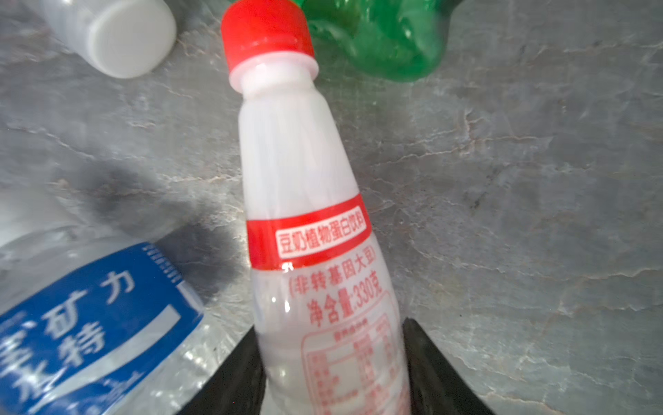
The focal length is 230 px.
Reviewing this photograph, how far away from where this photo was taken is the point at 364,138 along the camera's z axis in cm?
13.0

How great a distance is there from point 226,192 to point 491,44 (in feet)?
0.537

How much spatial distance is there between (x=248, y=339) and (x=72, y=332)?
0.198 feet

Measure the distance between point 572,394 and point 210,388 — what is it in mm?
223

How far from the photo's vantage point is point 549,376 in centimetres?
15.1

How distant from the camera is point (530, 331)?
0.147 m

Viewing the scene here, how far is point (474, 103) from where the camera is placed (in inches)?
5.02

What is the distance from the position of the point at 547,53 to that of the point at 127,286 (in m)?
0.227

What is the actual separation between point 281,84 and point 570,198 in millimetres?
169

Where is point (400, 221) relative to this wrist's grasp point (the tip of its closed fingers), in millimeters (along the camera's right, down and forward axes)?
(35, -40, 42)

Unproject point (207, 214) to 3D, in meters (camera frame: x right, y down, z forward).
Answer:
(-0.074, 0.007, 0.136)

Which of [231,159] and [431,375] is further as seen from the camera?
[231,159]

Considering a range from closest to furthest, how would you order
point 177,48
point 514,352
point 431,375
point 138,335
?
point 431,375
point 138,335
point 177,48
point 514,352

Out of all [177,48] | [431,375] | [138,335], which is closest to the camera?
[431,375]

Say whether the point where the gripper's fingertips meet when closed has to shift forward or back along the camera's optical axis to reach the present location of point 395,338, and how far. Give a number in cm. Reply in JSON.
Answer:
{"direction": "back", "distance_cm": 2.2}

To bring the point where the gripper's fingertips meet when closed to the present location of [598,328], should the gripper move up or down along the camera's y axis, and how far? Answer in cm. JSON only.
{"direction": "down", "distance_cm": 2.4}

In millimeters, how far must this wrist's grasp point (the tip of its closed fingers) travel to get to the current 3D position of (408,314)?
67

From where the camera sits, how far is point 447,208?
0.136 meters

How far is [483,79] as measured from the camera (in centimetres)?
12.6

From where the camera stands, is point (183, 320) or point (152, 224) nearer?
point (183, 320)

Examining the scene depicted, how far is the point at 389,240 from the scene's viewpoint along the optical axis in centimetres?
13.8

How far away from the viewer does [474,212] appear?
0.446 feet

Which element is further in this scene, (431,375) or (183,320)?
(183,320)

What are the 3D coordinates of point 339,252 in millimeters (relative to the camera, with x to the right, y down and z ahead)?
(2, 14, 67)

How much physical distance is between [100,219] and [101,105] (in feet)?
0.196

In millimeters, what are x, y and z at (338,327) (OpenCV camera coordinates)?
(1, 32, 64)

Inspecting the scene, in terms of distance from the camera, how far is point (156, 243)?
138 millimetres
